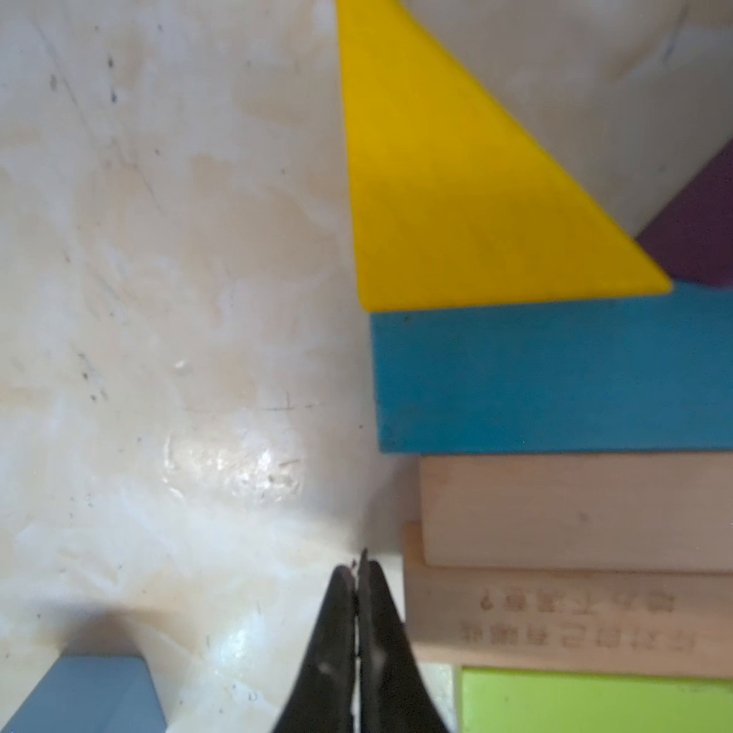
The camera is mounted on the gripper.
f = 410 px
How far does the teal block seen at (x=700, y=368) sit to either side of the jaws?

Right: 5.7 cm.

